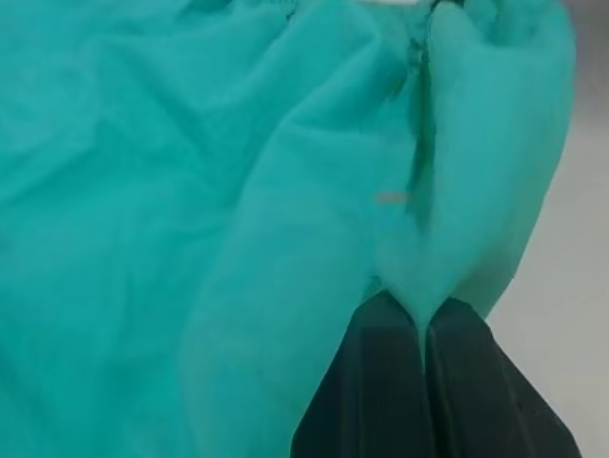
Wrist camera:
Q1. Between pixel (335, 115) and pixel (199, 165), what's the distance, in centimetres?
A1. 5.8 cm

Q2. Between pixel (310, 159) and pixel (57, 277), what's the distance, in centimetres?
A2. 9.3 cm

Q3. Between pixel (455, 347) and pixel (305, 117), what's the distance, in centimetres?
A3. 14.9 cm

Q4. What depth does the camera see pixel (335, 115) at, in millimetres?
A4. 210 mm

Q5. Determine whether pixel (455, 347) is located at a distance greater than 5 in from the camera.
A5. no

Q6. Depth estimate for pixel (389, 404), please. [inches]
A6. 2.5 in

